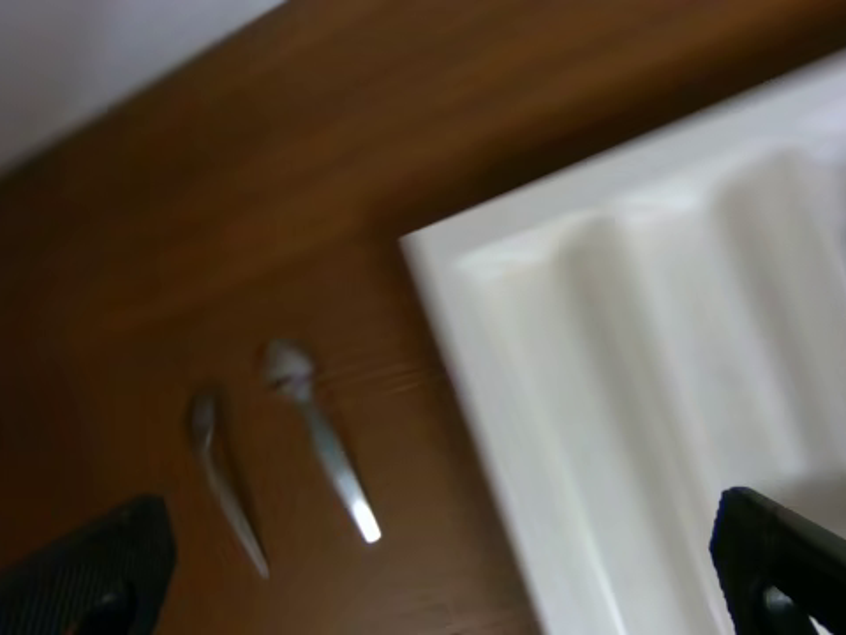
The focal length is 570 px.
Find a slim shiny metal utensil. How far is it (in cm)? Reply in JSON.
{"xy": [288, 360], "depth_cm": 36.3}
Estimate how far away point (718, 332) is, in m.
0.296
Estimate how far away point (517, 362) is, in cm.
32.4
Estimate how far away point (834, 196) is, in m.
0.276
